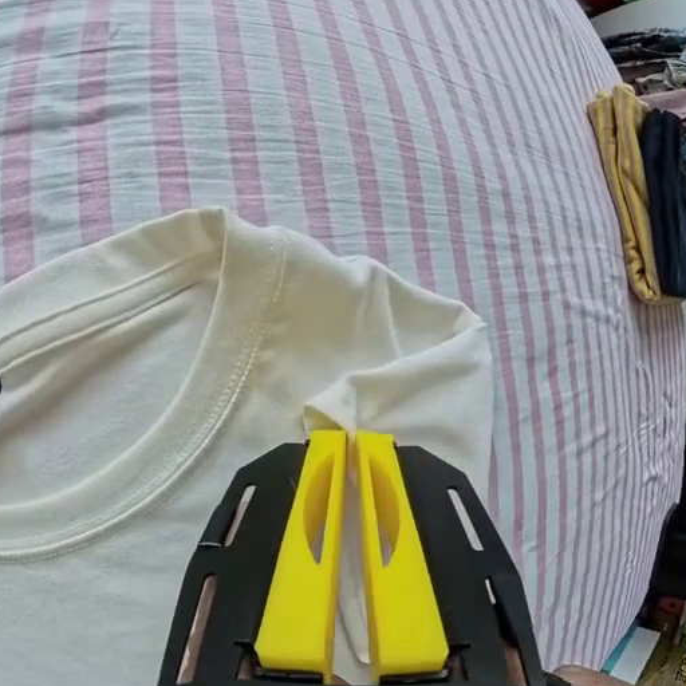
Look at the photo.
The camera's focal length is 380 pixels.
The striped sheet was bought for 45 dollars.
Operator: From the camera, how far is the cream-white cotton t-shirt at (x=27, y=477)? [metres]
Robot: 0.123 metres.
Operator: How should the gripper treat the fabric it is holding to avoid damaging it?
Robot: Grip gently and avoid stretching it
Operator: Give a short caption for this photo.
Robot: Gripper handling a shirt on a striped bedsheet
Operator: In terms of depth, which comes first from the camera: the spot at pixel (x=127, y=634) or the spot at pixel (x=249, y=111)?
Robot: The spot at pixel (x=127, y=634).
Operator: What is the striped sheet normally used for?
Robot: Covering a bed
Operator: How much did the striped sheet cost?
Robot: 45 dollars
